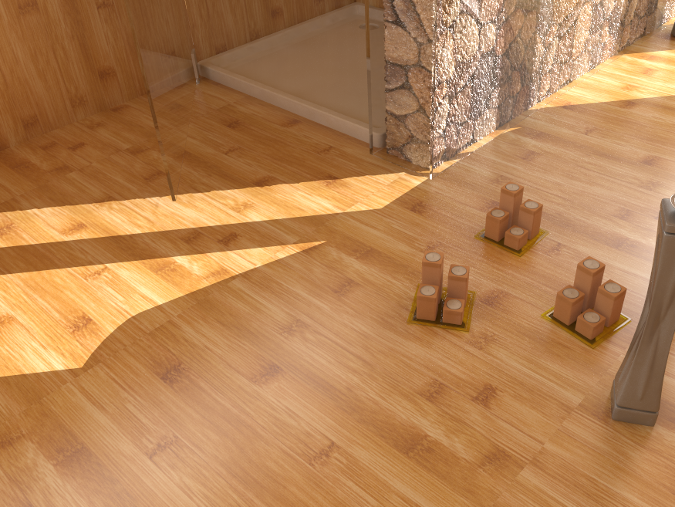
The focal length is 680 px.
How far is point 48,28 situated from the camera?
230 cm

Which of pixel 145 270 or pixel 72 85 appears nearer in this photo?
pixel 145 270

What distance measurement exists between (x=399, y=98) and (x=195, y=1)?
3.72 feet

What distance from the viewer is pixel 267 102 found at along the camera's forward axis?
8.35 ft

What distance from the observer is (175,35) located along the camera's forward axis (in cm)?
229

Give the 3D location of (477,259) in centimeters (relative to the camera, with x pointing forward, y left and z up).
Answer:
(173, -36, -2)

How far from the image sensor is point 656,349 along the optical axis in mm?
1197

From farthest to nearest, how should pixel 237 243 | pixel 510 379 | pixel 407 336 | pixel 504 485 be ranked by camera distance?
pixel 237 243 > pixel 407 336 > pixel 510 379 > pixel 504 485

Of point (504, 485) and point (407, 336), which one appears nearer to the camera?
point (504, 485)

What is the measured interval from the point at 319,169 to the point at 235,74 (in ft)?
2.47

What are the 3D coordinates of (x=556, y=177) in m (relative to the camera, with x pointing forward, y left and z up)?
(2.02, -0.65, 0.23)

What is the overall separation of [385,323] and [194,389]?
0.44 metres

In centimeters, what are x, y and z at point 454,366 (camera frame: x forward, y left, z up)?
(144, -25, -24)

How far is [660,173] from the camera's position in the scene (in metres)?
2.00

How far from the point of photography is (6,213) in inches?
80.0

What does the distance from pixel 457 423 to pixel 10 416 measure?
90 centimetres

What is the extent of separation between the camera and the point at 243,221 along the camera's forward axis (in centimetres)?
192

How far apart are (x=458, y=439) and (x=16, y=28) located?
75.4 inches

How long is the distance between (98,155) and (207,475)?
1376 mm

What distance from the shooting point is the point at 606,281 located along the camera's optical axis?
163 cm

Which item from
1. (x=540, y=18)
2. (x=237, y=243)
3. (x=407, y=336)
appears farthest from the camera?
(x=540, y=18)

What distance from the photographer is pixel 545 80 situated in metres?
2.33

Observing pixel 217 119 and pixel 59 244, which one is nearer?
pixel 59 244
